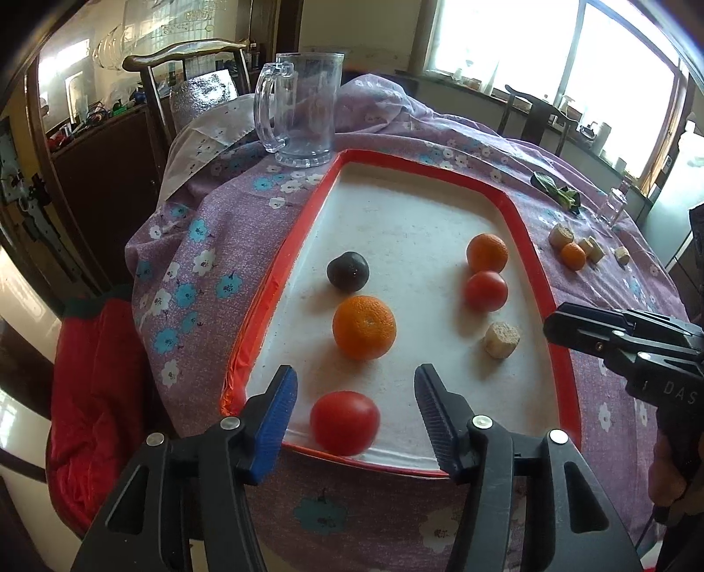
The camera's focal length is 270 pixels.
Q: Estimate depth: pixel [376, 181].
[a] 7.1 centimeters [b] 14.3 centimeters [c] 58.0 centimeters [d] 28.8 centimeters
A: [d]
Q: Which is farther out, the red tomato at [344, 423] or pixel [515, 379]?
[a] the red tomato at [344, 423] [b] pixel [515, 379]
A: [b]
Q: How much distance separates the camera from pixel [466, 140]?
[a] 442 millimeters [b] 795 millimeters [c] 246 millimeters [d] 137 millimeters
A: [a]
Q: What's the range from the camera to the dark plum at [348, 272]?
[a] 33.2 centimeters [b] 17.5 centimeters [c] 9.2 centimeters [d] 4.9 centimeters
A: [b]
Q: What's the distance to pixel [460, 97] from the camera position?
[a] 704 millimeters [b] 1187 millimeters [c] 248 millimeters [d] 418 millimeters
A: [b]
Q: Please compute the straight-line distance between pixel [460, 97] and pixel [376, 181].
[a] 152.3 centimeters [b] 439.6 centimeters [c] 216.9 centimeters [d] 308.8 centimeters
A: [a]
